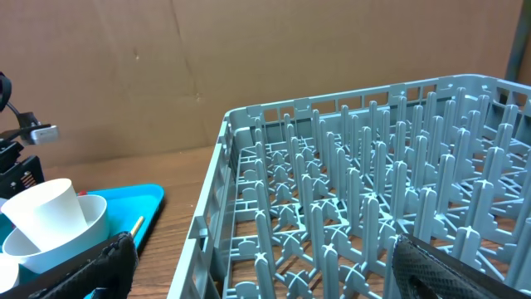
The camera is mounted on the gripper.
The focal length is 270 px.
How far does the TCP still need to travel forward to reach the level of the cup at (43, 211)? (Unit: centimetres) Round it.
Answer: ~19cm
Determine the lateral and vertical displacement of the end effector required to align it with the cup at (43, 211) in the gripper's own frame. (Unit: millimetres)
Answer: 273mm to the left / 136mm down
